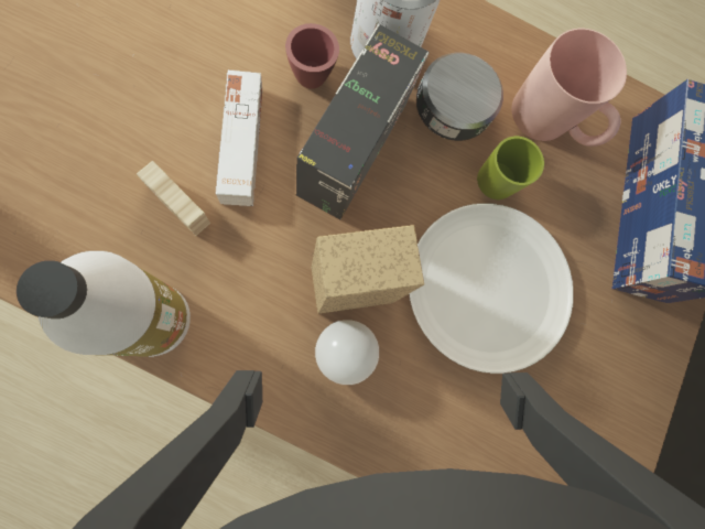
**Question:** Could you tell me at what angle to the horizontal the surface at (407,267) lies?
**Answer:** about 0 degrees

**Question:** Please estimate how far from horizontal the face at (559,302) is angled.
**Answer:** about 22 degrees

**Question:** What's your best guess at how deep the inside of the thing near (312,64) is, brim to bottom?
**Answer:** about 4 cm

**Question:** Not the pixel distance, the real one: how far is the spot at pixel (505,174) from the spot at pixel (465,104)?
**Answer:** about 9 cm

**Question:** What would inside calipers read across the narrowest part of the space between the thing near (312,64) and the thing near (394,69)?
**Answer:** about 3 cm

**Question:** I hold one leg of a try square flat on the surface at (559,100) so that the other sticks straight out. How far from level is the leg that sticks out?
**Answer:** about 2 degrees

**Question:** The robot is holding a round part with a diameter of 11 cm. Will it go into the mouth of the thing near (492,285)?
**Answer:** yes

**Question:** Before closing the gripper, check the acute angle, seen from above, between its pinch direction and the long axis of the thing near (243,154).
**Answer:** about 88 degrees

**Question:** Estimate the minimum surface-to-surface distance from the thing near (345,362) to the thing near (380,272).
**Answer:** about 1 cm

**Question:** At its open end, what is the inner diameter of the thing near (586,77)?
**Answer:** about 7 cm

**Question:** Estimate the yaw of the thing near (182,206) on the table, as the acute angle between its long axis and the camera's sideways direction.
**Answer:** about 45 degrees

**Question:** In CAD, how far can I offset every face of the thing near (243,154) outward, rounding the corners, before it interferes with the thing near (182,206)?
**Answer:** about 2 cm

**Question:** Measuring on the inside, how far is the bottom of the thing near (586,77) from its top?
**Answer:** about 8 cm

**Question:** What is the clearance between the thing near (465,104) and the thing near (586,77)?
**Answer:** about 2 cm

